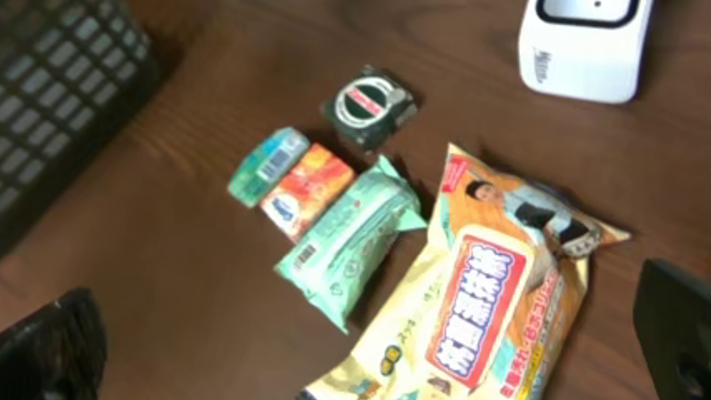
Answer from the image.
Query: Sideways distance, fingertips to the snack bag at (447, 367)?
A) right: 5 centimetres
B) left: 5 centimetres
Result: A)
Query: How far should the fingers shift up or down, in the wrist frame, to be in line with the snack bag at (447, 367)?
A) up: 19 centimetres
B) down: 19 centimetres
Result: B)
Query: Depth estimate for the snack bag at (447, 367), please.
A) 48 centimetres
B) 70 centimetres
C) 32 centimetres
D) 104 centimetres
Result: C)
